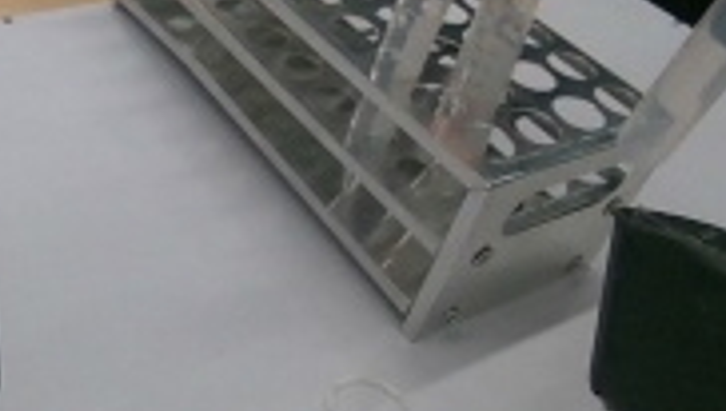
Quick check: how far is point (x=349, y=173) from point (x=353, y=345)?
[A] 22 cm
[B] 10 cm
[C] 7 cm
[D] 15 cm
[C] 7 cm
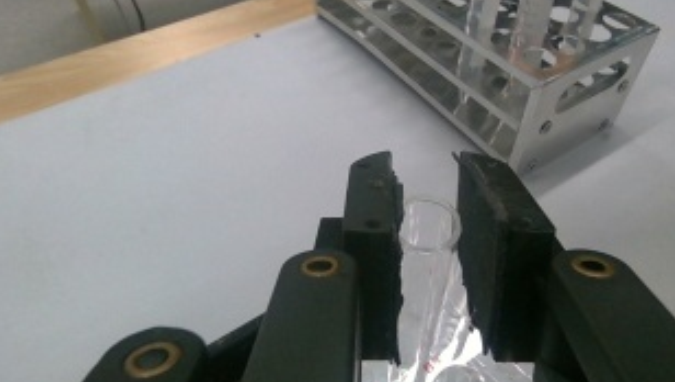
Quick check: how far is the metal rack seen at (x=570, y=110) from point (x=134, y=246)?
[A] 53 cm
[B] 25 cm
[B] 25 cm
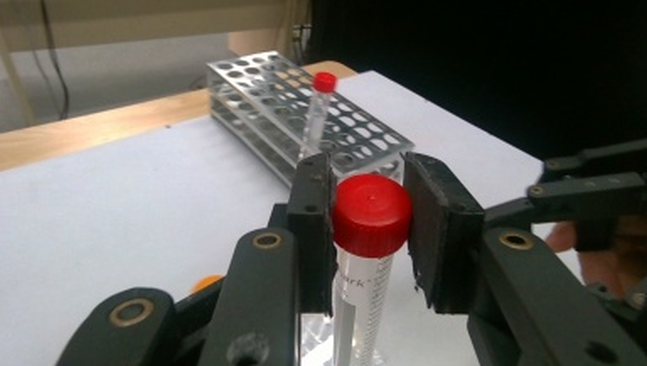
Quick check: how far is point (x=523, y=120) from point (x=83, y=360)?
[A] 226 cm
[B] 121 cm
[B] 121 cm
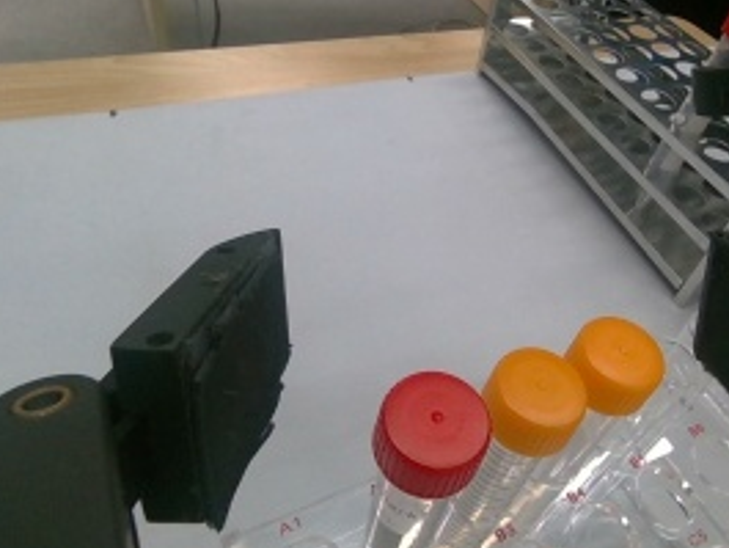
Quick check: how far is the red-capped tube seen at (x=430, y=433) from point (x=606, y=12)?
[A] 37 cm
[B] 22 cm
[A] 37 cm
